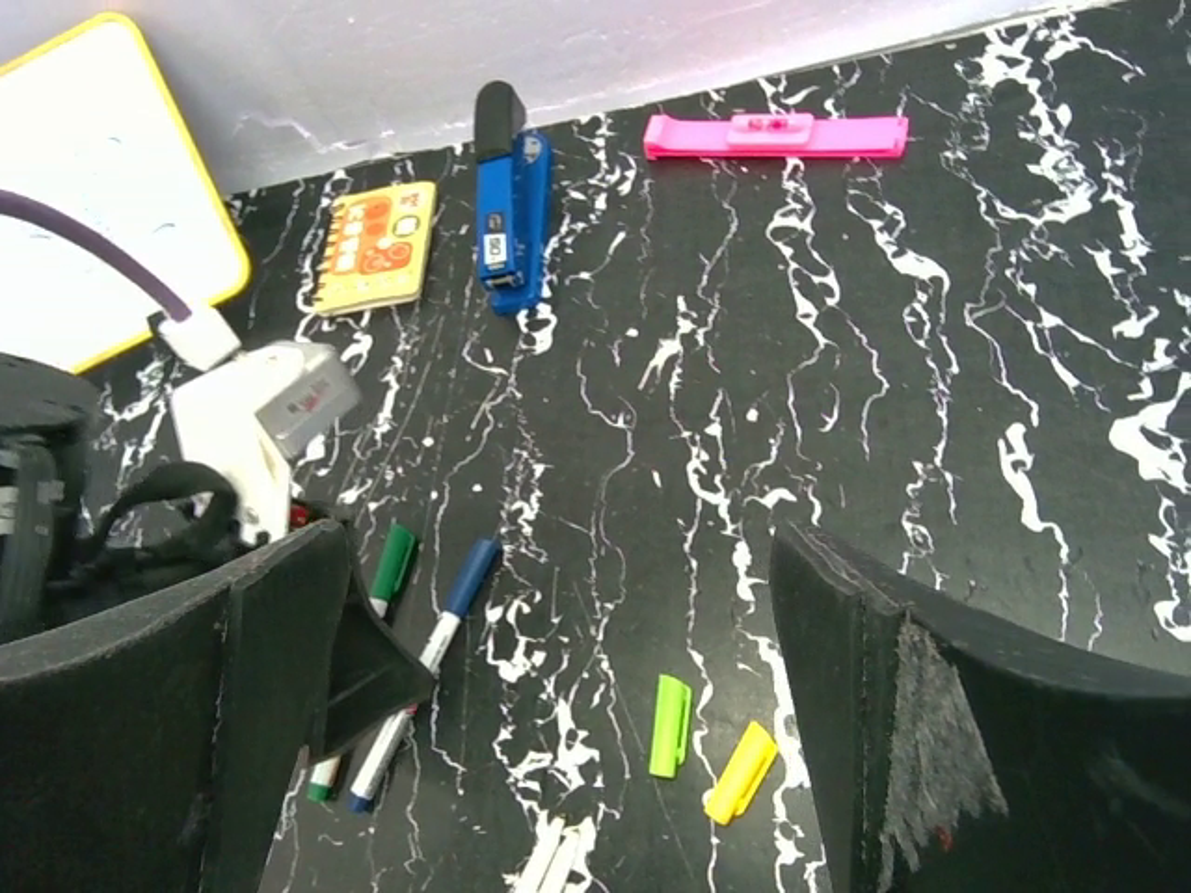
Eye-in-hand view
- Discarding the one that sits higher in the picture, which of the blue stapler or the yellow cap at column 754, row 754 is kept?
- The yellow cap
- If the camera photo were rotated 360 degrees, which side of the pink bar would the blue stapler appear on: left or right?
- Left
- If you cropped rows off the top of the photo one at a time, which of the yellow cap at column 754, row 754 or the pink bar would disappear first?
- The pink bar
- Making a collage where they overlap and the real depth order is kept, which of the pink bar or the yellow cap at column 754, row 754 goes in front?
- The yellow cap
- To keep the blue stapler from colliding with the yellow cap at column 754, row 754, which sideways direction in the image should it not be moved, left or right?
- Right
